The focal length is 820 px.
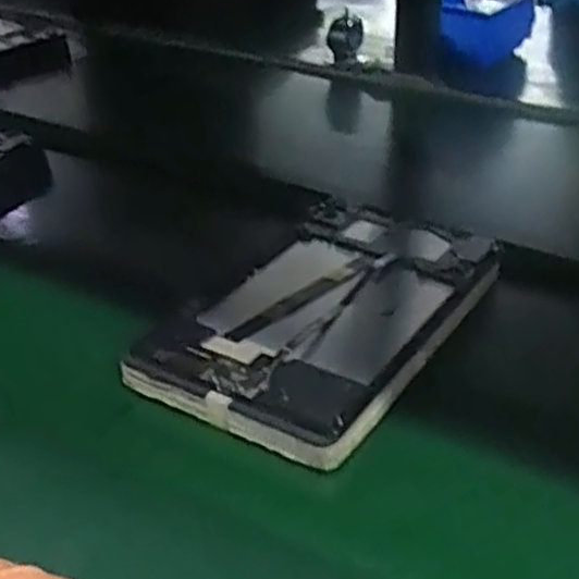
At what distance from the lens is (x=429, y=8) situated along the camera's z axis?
940 millimetres

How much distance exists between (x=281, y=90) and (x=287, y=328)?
0.588 m

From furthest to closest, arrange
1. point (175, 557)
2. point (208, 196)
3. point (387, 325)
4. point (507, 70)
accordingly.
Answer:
point (507, 70) → point (208, 196) → point (387, 325) → point (175, 557)

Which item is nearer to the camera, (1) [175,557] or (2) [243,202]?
(1) [175,557]

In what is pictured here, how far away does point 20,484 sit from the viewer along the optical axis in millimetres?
473

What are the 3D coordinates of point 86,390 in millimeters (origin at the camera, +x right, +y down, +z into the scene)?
(-127, 63, 514)

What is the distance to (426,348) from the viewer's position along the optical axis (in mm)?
513

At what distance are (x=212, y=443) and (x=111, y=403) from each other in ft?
0.250

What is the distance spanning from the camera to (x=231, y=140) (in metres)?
0.907

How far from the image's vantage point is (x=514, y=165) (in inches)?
37.68

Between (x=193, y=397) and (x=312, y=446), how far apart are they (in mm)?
85

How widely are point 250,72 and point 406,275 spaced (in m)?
0.603

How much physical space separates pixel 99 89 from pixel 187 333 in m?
0.723

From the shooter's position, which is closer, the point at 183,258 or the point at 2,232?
the point at 2,232

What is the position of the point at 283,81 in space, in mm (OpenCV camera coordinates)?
(-7, -268, 1069)

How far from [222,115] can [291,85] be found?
13.7cm

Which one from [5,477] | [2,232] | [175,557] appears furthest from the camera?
[2,232]

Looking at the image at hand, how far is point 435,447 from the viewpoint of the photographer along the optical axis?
18.85 inches

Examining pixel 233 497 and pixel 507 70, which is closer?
pixel 233 497

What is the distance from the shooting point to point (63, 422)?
50.2cm

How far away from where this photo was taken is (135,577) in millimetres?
390

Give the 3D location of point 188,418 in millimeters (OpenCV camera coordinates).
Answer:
(-60, 77, 487)

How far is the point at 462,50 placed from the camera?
0.979 metres
